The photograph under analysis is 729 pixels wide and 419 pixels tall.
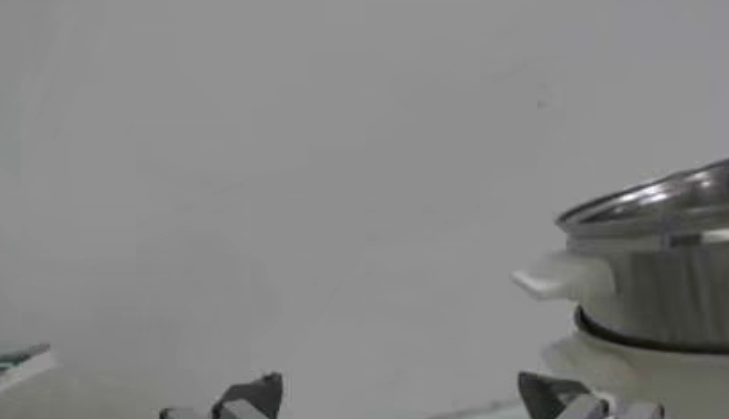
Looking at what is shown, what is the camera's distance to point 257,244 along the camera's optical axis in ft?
2.27

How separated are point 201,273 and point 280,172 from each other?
0.501ft

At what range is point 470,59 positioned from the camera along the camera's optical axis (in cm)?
66.8

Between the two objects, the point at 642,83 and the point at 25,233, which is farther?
the point at 25,233

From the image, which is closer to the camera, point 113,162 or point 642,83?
point 642,83

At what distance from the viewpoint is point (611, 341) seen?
1.119 feet

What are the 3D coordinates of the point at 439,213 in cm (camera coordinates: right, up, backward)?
(8.6, -0.6, -67.4)

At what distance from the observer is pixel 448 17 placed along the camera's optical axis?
67.0 centimetres

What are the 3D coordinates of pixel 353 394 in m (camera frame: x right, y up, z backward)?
(-0.013, -0.219, -0.685)

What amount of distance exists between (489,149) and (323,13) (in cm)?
24.4

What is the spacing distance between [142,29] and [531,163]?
1.564 ft

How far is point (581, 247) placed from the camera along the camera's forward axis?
0.35 metres

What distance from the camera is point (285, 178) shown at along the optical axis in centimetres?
68.9

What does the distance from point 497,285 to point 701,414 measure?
1.223 ft

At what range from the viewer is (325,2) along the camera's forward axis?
2.238ft

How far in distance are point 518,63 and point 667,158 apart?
0.20 m

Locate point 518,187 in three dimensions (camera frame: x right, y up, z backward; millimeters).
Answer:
(174, 25, -666)

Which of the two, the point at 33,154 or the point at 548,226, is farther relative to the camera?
the point at 33,154

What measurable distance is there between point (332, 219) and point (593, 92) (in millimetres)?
326

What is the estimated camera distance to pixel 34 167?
0.72m

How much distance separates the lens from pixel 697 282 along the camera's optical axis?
282mm
